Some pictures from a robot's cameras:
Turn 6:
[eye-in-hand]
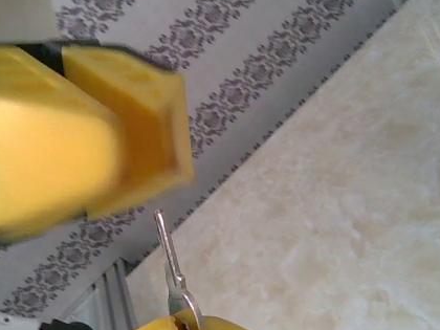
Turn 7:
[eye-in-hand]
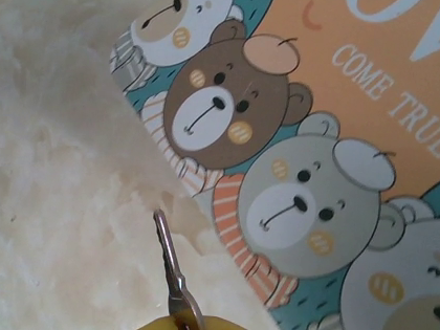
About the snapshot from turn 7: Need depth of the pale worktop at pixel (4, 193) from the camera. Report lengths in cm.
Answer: 31.4 cm, roughly.
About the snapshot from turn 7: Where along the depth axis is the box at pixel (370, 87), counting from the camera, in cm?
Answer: 12.8 cm or so.
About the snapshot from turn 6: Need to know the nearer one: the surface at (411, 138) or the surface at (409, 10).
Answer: That's the surface at (411, 138).
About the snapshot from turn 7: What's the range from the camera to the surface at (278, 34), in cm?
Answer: The surface at (278, 34) sits about 14.7 cm away.
